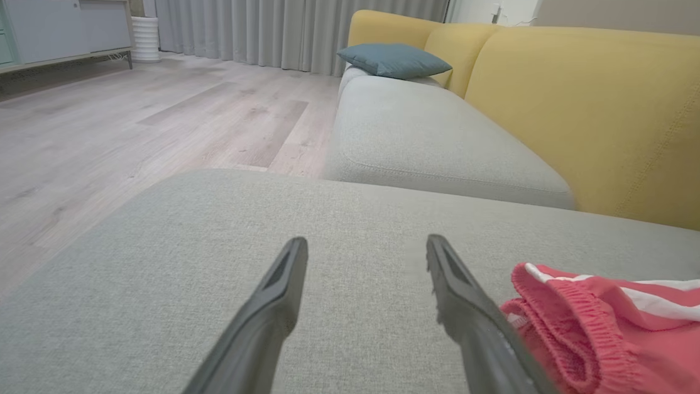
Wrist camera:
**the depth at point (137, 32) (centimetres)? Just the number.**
269.9

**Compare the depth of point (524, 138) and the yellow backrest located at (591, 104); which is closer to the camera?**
yellow backrest located at (591, 104)

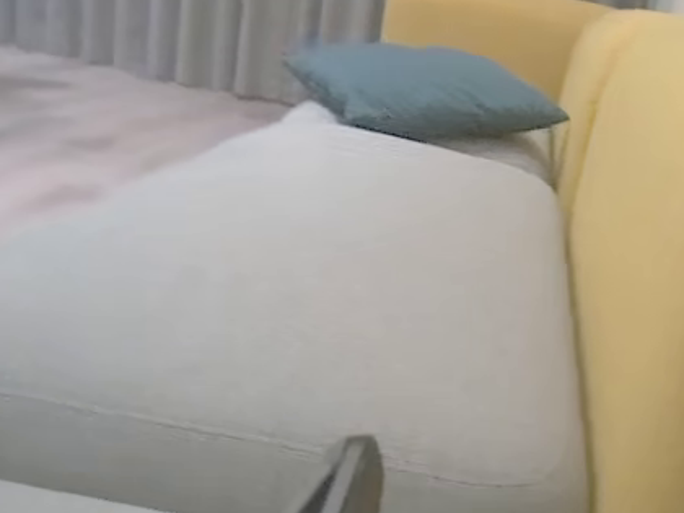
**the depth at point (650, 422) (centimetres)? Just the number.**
50.0

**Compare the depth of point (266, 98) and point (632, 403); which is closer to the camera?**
point (632, 403)

